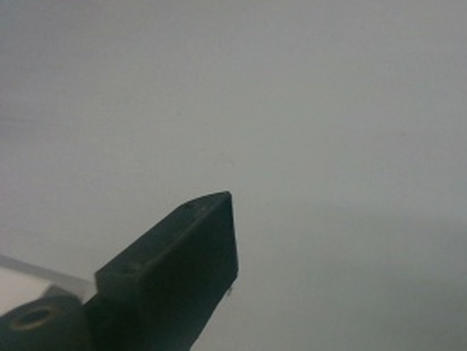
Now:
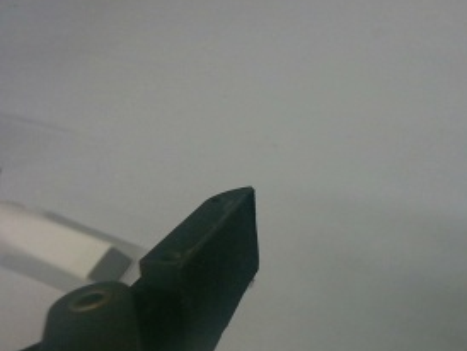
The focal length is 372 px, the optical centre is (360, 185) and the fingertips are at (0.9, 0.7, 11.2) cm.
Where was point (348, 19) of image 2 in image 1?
[304, 25]
